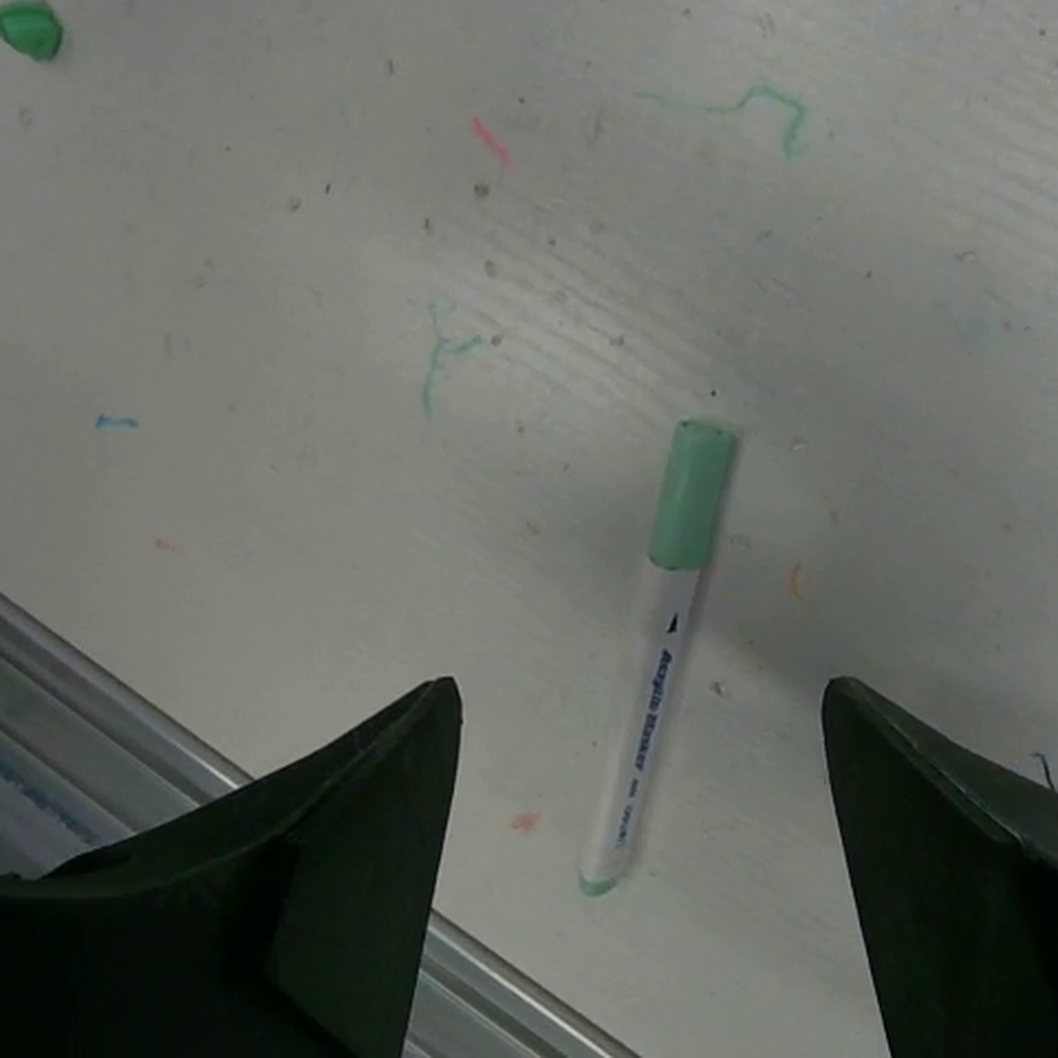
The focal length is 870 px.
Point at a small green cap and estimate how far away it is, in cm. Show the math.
Location: (702, 452)
Edge pixels: (674, 569), (708, 423)
Size in pixels = √((708 − 674)² + (569 − 423)²) = 150 px
True size ≈ 3.3 cm
Depth = focal length × true size / size in pixels = 870 × 3.3 / 150 = 19.1 cm
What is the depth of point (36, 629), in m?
0.276
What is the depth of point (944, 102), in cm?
15.4
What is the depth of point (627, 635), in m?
0.205
